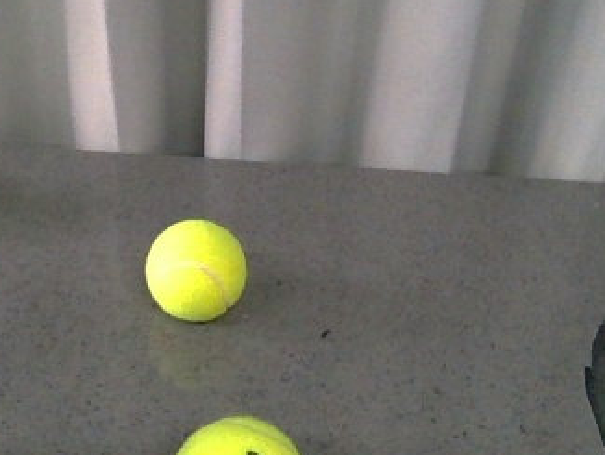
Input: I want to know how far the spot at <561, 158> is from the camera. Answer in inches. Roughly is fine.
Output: 29 inches.
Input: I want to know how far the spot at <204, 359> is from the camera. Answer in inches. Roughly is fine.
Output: 19 inches.
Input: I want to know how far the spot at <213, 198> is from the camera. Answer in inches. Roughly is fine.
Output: 25 inches.
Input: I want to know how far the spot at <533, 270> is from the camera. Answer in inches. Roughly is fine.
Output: 24 inches.
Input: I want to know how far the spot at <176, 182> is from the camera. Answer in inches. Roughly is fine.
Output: 26 inches.
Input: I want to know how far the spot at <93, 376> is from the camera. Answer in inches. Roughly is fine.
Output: 18 inches.
